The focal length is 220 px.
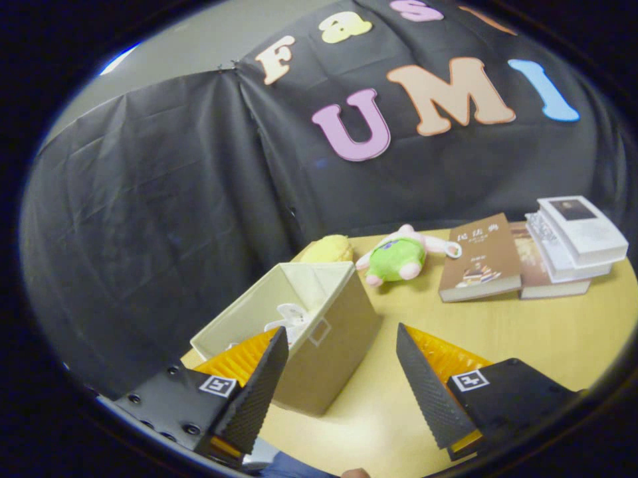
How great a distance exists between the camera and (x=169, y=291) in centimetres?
67.0

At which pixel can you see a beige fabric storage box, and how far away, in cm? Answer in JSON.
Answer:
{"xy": [338, 338], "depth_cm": 28.9}

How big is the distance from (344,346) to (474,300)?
0.277 m

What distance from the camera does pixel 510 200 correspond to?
0.543m

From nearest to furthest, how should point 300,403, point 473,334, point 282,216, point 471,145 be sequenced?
point 300,403
point 473,334
point 471,145
point 282,216

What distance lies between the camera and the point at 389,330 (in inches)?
14.72

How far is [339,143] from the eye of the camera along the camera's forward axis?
84.6 cm

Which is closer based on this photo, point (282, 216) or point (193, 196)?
point (193, 196)

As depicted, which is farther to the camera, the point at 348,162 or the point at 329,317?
the point at 348,162

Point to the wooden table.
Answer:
(544,331)

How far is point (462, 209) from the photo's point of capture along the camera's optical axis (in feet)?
2.257

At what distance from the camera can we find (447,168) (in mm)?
647

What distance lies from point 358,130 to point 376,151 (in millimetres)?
125

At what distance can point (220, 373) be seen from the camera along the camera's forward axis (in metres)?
0.079

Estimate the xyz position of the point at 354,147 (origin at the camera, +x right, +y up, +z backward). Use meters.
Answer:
(0.136, 0.436, -0.817)

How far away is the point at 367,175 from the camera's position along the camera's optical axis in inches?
33.48

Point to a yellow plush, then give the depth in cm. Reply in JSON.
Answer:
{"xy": [329, 249], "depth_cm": 63.5}

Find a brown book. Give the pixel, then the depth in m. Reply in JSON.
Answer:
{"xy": [481, 259], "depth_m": 0.356}

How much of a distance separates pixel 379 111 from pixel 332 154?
30.3 cm

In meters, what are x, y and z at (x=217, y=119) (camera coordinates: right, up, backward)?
(-0.536, 0.695, -0.864)

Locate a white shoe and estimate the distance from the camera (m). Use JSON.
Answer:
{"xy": [293, 318], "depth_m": 0.431}

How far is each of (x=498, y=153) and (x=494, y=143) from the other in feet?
0.138
